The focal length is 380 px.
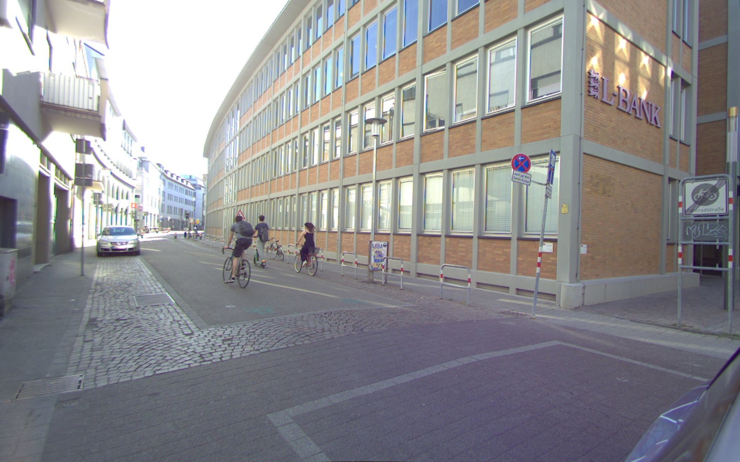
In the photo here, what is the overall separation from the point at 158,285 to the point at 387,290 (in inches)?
226

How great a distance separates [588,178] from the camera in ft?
29.5

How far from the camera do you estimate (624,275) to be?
9.99m

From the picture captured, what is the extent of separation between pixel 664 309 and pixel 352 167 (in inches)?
455

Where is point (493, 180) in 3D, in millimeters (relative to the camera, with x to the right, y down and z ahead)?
(3545, -1222, 10532)

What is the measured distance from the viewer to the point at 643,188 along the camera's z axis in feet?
34.9

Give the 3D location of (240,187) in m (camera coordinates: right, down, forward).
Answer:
(-10.83, -3.30, 33.29)

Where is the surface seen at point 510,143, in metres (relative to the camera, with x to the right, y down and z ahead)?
(3.78, -2.09, 9.98)

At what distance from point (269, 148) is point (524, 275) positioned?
67.6 feet

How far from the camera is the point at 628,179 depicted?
33.3 ft

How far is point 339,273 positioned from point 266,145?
53.4ft

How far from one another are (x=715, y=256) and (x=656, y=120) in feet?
55.2

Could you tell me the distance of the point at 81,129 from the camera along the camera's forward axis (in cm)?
1223

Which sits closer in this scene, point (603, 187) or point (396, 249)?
point (603, 187)

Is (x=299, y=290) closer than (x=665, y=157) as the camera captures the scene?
Yes

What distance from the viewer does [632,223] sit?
10264 mm

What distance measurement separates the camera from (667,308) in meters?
8.27

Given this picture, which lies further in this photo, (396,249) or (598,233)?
(396,249)

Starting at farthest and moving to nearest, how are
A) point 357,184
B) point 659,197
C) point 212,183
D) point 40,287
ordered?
1. point 212,183
2. point 357,184
3. point 659,197
4. point 40,287

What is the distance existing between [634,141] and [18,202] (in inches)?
602

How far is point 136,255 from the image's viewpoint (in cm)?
1813

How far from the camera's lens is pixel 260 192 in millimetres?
27788

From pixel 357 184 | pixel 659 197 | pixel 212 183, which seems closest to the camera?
pixel 659 197
